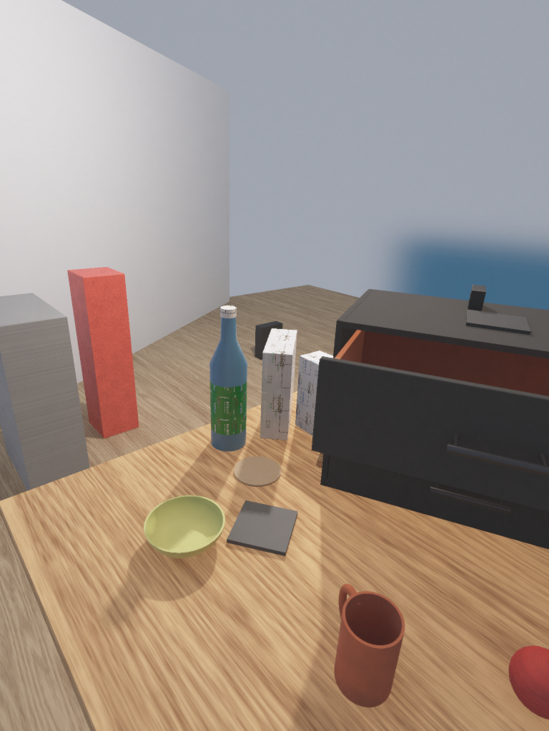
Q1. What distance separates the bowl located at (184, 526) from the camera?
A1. 27.1in, roughly.

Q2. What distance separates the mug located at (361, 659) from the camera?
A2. 17.2in, roughly.

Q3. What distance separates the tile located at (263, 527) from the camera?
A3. 27.1in, roughly.

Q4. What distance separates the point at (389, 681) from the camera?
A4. 17.9in, roughly.

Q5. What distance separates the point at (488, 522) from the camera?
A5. 27.2in, roughly.

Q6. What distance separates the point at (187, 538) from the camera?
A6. 26.2in, roughly.

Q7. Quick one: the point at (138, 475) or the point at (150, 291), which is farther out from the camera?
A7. The point at (150, 291), I'd say.

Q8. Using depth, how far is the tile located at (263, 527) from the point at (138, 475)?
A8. approx 10.8in

